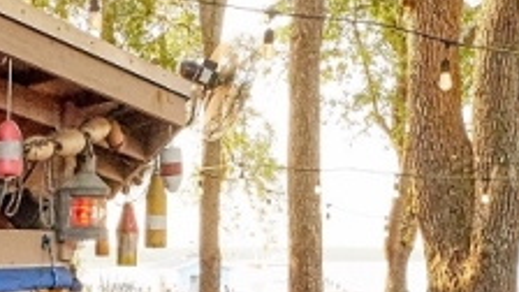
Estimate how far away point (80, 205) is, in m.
7.008
